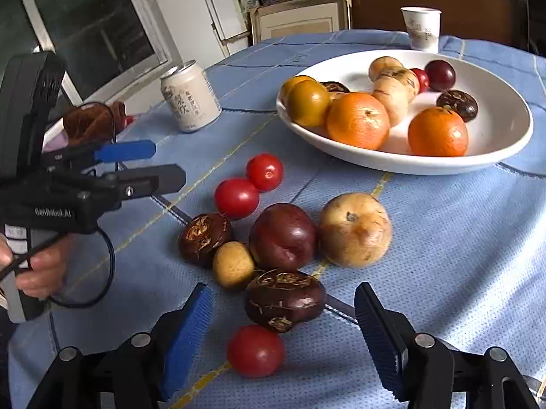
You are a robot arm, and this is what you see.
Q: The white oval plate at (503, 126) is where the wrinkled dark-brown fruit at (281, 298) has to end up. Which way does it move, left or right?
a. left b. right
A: b
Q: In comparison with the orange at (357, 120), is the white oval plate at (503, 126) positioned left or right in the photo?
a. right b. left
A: a
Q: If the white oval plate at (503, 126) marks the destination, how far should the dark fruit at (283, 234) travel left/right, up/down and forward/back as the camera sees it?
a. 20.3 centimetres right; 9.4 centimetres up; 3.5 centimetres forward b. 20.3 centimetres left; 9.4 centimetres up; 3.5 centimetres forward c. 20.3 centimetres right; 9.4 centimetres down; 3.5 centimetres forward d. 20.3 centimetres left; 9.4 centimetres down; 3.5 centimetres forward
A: a
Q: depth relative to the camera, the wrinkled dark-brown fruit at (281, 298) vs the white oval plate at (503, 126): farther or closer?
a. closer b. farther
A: a
